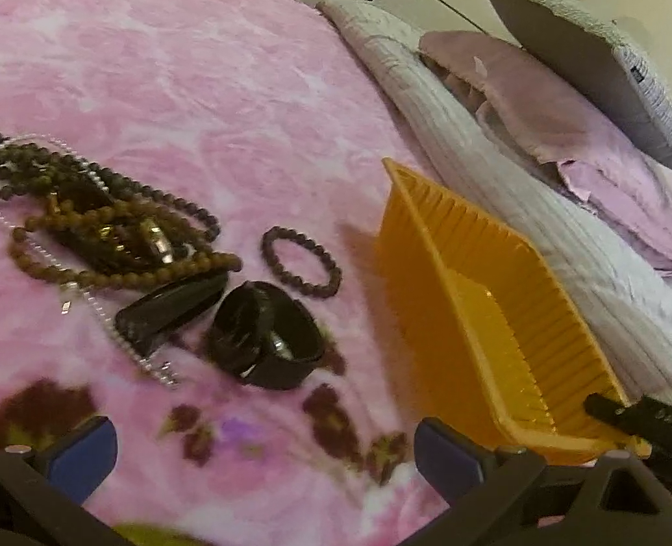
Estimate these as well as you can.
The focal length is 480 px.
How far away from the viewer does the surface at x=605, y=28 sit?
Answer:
20.9 inches
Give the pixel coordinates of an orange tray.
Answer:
x=435, y=282
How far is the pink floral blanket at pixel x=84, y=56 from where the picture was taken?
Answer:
15.1 inches
